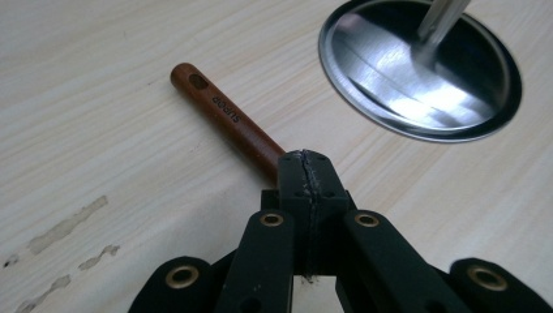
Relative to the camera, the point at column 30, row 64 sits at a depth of 187 mm.
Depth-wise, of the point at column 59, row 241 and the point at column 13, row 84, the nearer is the point at column 59, row 241.
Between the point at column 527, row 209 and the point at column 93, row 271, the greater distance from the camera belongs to the point at column 527, row 209.
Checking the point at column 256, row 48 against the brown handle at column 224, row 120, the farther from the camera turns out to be the point at column 256, row 48.
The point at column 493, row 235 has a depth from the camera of 152 mm.
